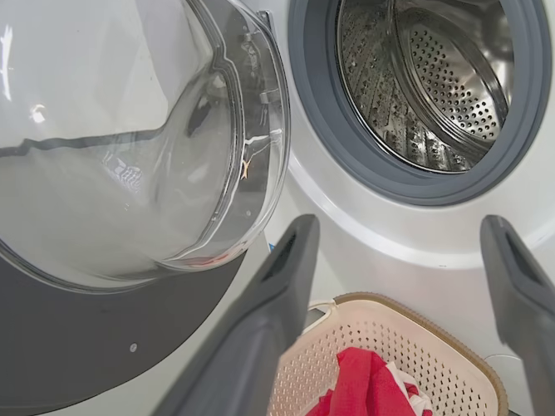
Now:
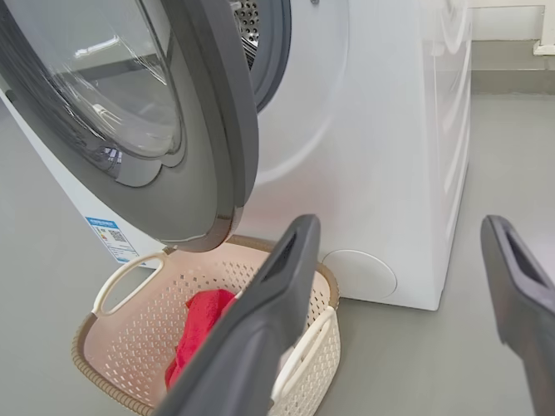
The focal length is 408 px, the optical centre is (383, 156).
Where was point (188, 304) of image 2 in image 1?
[339, 356]
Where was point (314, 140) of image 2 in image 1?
[526, 245]
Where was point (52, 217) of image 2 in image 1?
hidden
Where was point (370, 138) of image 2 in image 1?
out of view
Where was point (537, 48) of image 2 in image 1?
out of view
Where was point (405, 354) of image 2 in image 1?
out of view
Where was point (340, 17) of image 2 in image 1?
out of view
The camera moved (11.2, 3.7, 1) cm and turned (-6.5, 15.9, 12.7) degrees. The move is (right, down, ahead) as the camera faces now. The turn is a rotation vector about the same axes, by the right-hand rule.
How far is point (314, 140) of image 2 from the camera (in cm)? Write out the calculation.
Match in image 1: (526, 245)
Lens distortion: small
Corrected for the turn = (526, 245) rotated by (6.5, -15.9, -12.7) degrees = (417, 175)
Shift in x = 417 − 314 = 103 px
Pixels from centre = 417 − 383 = 34 px
Depth = (focal length × move right − pixels from centre × move ahead) ÷ shift = (408 × 11.2 − 34 × 1) ÷ 103 = (4569.6 − 34) ÷ 103 = 4535.6 ÷ 103 = 44.0 cm
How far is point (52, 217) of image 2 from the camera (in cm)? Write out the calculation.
Match in image 1: hidden, so can't triangulate
Depth by eye ≈ 89.7 cm
